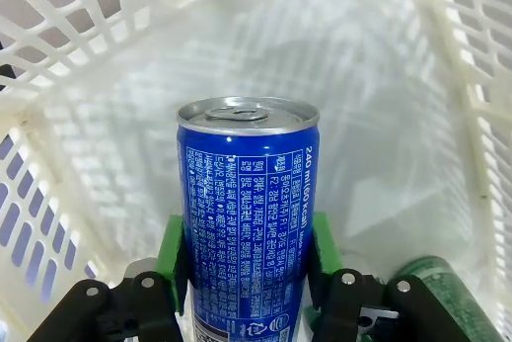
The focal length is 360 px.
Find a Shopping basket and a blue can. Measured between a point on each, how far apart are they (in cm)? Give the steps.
Shopping basket: at (26, 19), depth ≈ 8.2 cm
Blue can: at (249, 222), depth ≈ 10.9 cm
Gap in the image plane ≈ 8.3 cm
Depth gap = 10.9 - 8.2 = 2.7 cm
Straight-line distance = √(gap in the image plane² + depth gap²) = √(8.3² + 2.7²) = 8.7 cm
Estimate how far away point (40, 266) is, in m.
0.15
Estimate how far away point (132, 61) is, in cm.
18.0
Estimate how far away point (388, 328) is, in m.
0.09
